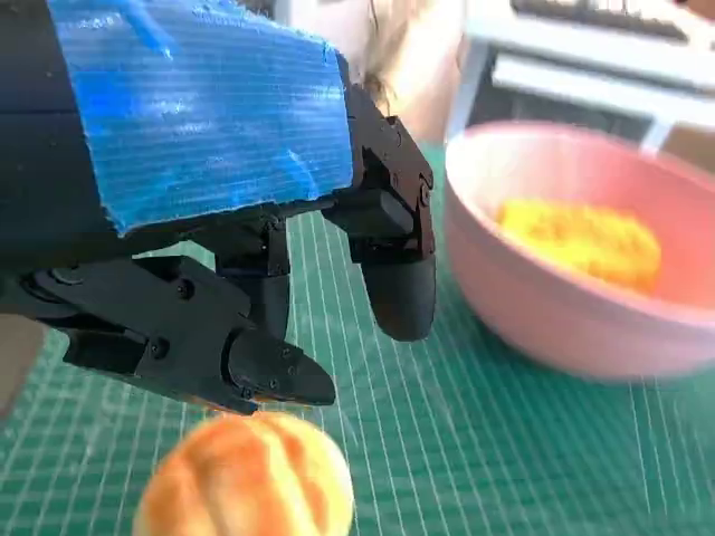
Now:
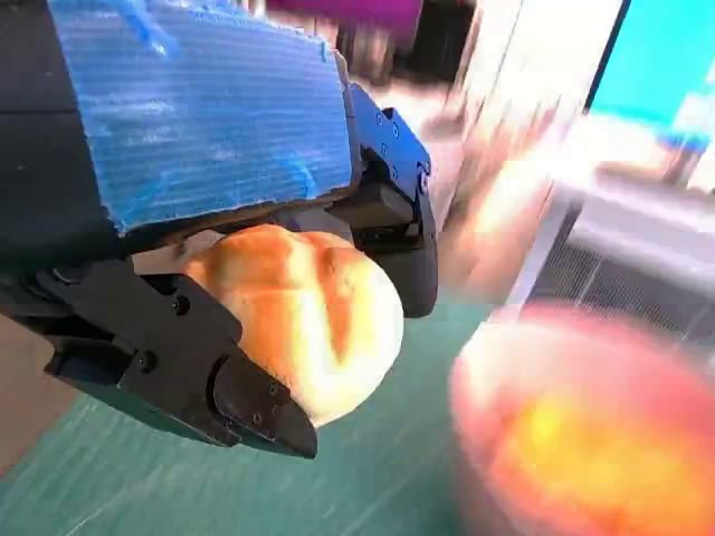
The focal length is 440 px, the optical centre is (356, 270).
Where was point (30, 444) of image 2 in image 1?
[45, 351]
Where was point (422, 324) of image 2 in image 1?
hidden
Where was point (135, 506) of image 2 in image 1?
hidden
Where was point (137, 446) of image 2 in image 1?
hidden
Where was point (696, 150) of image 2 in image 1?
out of view
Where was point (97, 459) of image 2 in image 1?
hidden
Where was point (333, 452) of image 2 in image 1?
[339, 303]
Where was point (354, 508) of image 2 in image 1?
[372, 341]
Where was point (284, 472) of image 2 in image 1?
[301, 327]
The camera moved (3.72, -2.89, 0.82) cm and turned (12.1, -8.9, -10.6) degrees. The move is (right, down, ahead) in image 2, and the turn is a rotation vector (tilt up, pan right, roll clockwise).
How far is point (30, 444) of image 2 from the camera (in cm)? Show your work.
Same point in image 1: (45, 351)
Lens distortion: small
With the camera's turn undone = (45, 351) rotated by (-12.1, 8.9, 10.6) degrees = (109, 388)
Parallax in x = 109 − 30 = 79 px
Pixels from centre = 109 − 356 = -247 px
Depth = (focal length × move right − pixels from centre × move ahead) ÷ parallax = (440 × 3.72 − (-247) × 0.82) ÷ 79 = (1636.8 − (-202.54)) ÷ 79 = 1839.34 ÷ 79 = 23.3 cm
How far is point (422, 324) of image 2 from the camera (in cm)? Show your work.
Same point in image 1: hidden, so can't triangulate
Depth by eye ≈ 40.1 cm
